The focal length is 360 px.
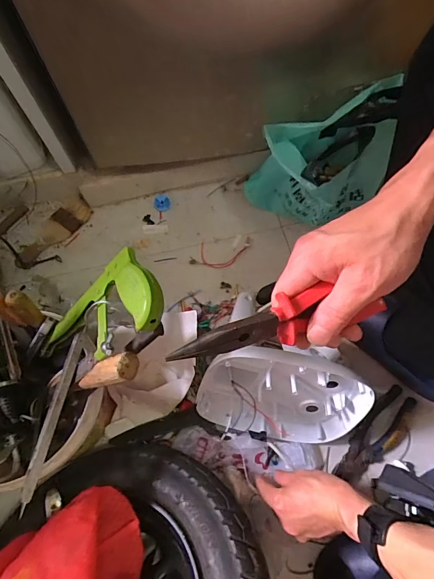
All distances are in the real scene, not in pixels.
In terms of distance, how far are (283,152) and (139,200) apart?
33.3 centimetres

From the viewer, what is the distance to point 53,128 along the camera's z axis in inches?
24.28

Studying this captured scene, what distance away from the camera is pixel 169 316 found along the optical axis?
22.66 inches

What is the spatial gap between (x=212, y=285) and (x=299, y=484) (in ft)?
1.194

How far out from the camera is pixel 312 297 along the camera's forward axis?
26.9 cm

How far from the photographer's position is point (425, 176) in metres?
0.244

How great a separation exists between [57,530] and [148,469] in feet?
0.430

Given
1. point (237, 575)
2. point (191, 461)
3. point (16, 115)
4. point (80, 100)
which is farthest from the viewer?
point (16, 115)

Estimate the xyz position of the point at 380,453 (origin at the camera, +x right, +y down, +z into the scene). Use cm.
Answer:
(25.9, 26.0, 56.8)

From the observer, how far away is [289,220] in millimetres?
726

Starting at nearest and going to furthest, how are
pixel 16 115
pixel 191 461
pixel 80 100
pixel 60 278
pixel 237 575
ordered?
1. pixel 237 575
2. pixel 191 461
3. pixel 80 100
4. pixel 16 115
5. pixel 60 278

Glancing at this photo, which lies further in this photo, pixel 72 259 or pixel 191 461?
pixel 72 259

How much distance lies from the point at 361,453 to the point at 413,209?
18.18 inches

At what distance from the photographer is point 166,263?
0.707 metres

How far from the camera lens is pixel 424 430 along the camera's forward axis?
58.7 cm

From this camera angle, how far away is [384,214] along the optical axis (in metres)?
0.247

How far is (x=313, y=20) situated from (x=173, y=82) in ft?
0.677

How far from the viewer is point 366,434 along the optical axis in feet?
1.882

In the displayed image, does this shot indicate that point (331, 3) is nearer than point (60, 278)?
Yes

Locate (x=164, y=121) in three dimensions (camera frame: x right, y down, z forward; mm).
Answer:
(-88, -283, 602)

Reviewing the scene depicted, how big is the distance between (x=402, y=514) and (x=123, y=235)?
0.629 meters

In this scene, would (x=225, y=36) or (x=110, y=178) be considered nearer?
(x=225, y=36)

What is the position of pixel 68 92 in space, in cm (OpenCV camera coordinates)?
(-22.4, -29.6, 53.8)
